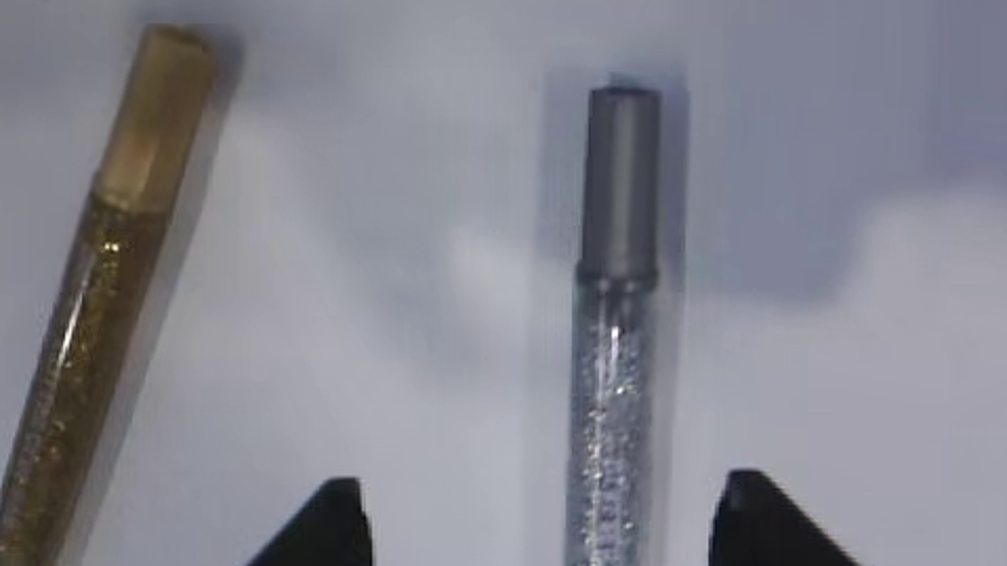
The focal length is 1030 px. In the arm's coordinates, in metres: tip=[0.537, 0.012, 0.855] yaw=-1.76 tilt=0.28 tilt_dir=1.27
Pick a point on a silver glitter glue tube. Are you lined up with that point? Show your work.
Silver glitter glue tube: pixel (608, 432)
Going straight down, the gripper lands at: (613, 322)
Error right in the image ≈ 0.000 m
Error up in the image ≈ -0.018 m
Image right, in the arm's axes = (cos(yaw), sin(yaw)) = (cos(-1.76), sin(-1.76)) = (-0.188, -0.982)
Image up, in the arm's axes = (-sin(yaw), cos(yaw)) = (0.982, -0.188)
Move = error right × image right + error up × image up = 0.000 × (-0.188, -0.982) + (-0.018) × (0.982, -0.188) = (-0.018, 0.003) m
Goal = tip + move = (0.537, 0.012) + (-0.018, 0.003) = (0.519, 0.015) m
Length of the move = √((-0.018)² + 0.003²) = 0.018 m
Lined up (within 0.02 m)? 0.018 < 0.02, so yes
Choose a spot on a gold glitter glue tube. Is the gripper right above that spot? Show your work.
Gold glitter glue tube: pixel (85, 358)
Going straight down, the gripper lands at: (613, 322)
Error right in the image ≈ -0.101 m
Error up in the image ≈ -0.019 m
Image right, in the arm's axes = (cos(yaw), sin(yaw)) = (cos(-1.76), sin(-1.76)) = (-0.188, -0.982)
Image up, in the arm's axes = (-sin(yaw), cos(yaw)) = (0.982, -0.188)
Move = error right × image right + error up × image up = -0.101 × (-0.188, -0.982) + (-0.019) × (0.982, -0.188) = (0.000, 0.103) m
Goal = tip + move = (0.537, 0.012) + (0.000, 0.103) = (0.537, 0.115) m
Length of the move = √(0.000² + 0.103²) = 0.103 m
Lined up (within 0.02 m)? 0.103 ≥ 0.02, so no
